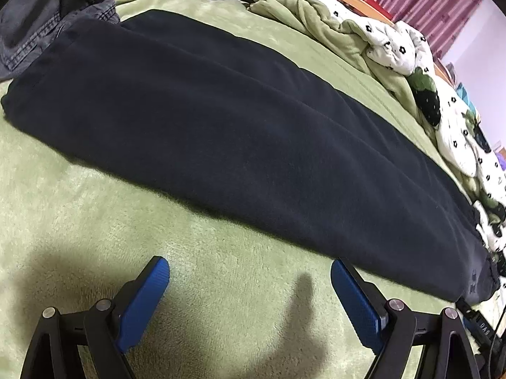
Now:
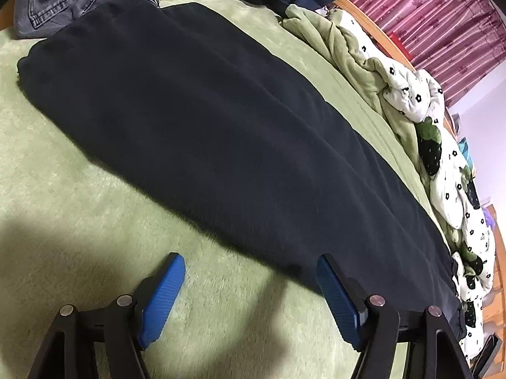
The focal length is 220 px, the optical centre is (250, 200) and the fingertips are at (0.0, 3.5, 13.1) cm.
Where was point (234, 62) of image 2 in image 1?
[201, 53]
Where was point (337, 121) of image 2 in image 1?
[316, 85]
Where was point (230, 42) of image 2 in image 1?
[195, 37]
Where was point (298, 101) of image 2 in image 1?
[271, 75]
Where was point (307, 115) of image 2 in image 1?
[283, 85]
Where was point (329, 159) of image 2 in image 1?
[310, 120]
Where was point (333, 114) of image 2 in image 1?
[310, 79]
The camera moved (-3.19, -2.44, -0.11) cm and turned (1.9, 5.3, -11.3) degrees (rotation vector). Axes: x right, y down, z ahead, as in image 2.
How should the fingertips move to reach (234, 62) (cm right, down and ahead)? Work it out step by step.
In image 1: (201, 53)
Lens distortion: too large to triangulate
Depth by eye ≈ 21.3 cm
Right of the camera ≈ -1.7 cm
Down from the camera ≈ -15.6 cm
From the fingertips = (right, down, depth) − fingertips = (-1.7, -15.6, 21.3) − (0.0, 3.5, 13.1) = (-1.7, -19.1, 8.2) cm
Would the fingertips close on that exact spot? no
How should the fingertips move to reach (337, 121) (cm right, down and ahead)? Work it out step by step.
In image 1: (316, 85)
Lens distortion: too large to triangulate
Depth by eye ≈ 29.3 cm
Right of the camera ≈ 12.9 cm
Down from the camera ≈ -11.7 cm
From the fingertips = (right, down, depth) − fingertips = (12.9, -11.7, 29.3) − (0.0, 3.5, 13.1) = (12.9, -15.2, 16.2) cm
Would the fingertips close on that exact spot? no
